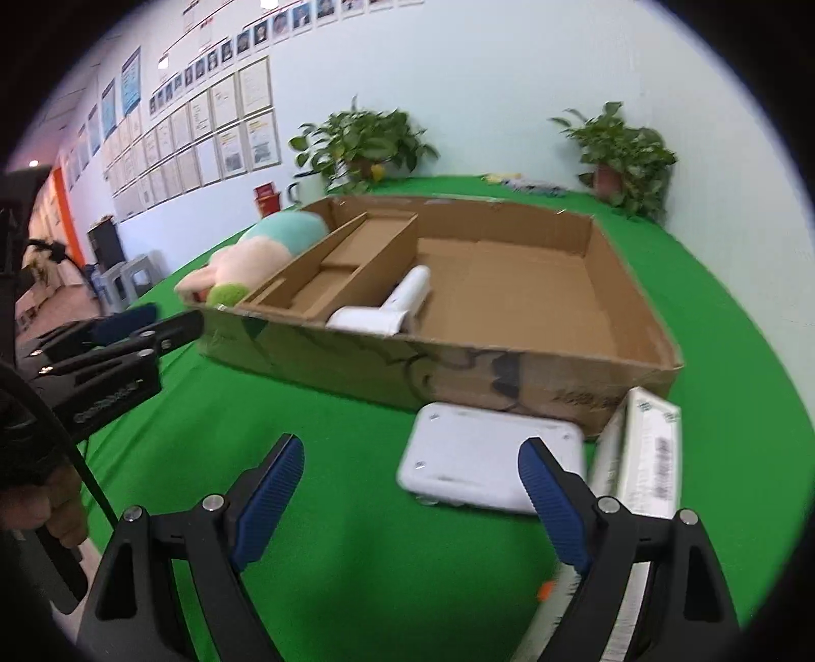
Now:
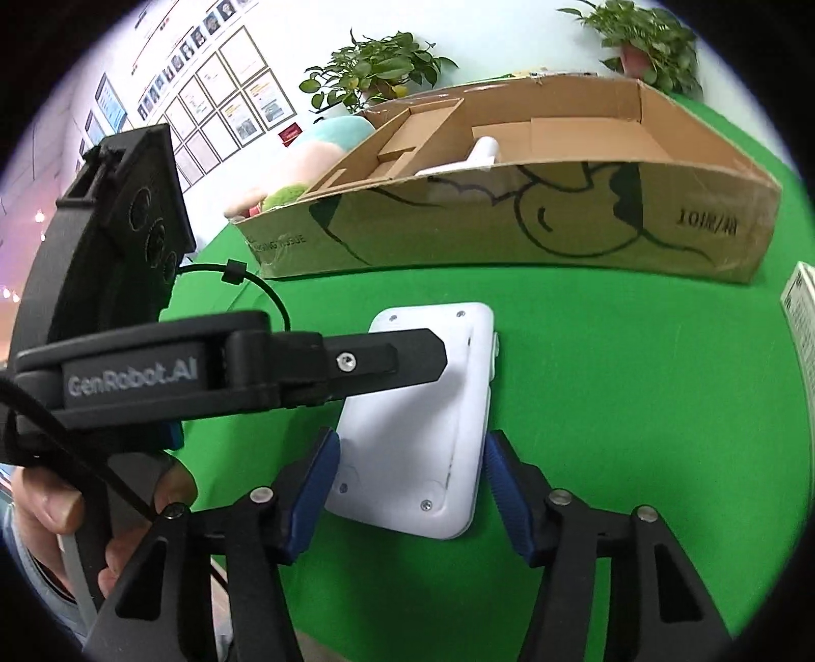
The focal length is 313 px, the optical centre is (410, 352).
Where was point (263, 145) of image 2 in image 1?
[242, 185]
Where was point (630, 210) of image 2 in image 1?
[508, 387]
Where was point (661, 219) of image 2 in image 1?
[537, 396]
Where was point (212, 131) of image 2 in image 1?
[203, 152]
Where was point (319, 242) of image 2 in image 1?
[247, 345]
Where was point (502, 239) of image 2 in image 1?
[392, 390]
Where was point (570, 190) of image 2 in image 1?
[454, 366]
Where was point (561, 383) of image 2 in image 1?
[408, 523]
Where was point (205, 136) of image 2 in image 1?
[195, 154]
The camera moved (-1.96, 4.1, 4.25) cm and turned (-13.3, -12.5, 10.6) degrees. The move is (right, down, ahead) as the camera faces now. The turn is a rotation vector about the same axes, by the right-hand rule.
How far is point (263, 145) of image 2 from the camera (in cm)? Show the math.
Match in image 1: (242, 185)
Lens distortion: too large to triangulate
Depth by eye ≈ 131.8 cm
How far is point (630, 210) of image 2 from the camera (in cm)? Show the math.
Match in image 1: (508, 387)
Lens distortion: too large to triangulate
Depth by eye ≈ 12.2 cm
